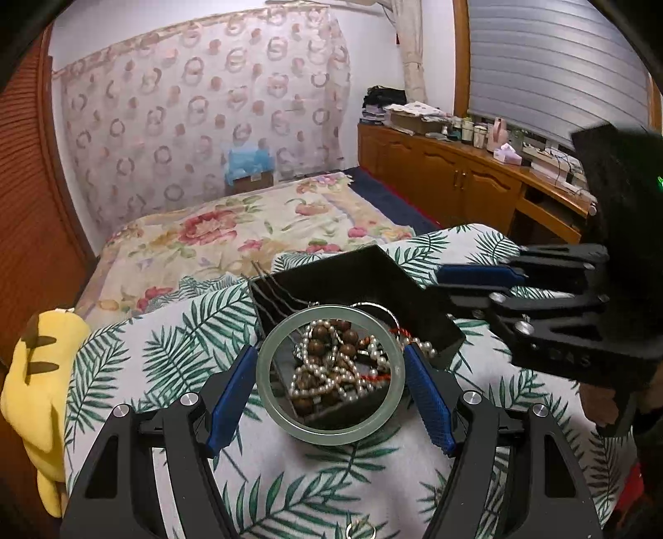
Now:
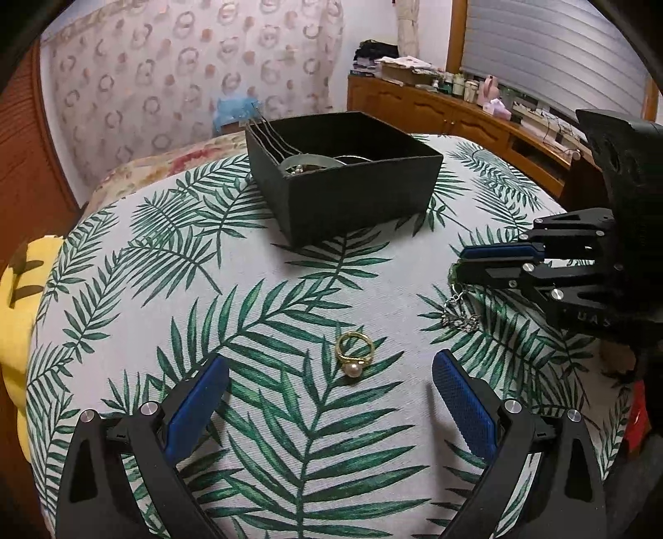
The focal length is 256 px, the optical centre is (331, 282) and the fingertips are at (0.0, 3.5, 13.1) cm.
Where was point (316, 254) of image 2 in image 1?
[331, 447]
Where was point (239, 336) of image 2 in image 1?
[268, 519]
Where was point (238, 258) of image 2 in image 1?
[258, 446]
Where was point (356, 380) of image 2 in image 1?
out of view
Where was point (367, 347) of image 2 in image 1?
[370, 530]
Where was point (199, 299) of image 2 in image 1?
[228, 483]
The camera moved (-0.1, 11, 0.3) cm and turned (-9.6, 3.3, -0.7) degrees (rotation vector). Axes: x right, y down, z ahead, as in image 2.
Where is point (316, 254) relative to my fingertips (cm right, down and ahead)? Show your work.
Same point in image 1: (331, 447)
Lens distortion: too large to triangulate
Depth by eye ≈ 17.2 cm
Right of the camera = (x − centre x) × depth / focal length = (316 − 331) × 17.2 / 256 = -1.0 cm
Down from the camera = (y − centre y) × depth / focal length = (254 − 282) × 17.2 / 256 = -1.9 cm
Offset = (right, down, depth) − fingertips = (-1.0, -1.9, 17.2) − (0.0, 3.5, 13.1) = (-1.0, -5.4, 4.1) cm
Would the fingertips close on that exact spot? no
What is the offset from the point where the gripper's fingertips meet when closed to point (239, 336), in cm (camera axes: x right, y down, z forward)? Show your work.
Same point in image 1: (268, 519)
Lens distortion: too large to triangulate
Depth by eye ≈ 13.2 cm
Right of the camera ≈ -5.0 cm
Down from the camera ≈ 3.0 cm
Offset = (right, down, depth) − fingertips = (-5.0, 3.0, 13.2) − (0.0, 3.5, 13.1) = (-5.0, -0.5, 0.1) cm
Would the fingertips close on that exact spot? no
